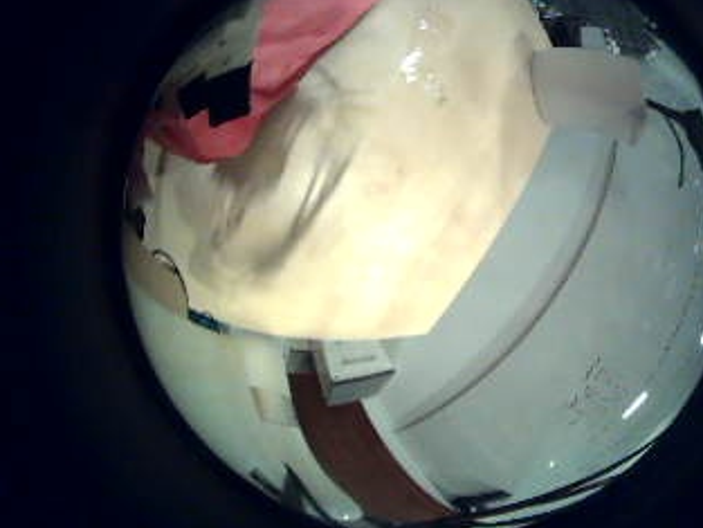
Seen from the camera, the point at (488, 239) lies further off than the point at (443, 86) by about 5.8 inches.
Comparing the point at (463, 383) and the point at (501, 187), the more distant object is the point at (463, 383).
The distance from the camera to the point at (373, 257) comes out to 8.0 inches.
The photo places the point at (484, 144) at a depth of 5.2 inches.
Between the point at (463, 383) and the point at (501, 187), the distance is 35.9 inches.
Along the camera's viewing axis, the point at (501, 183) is 6.8 inches out.
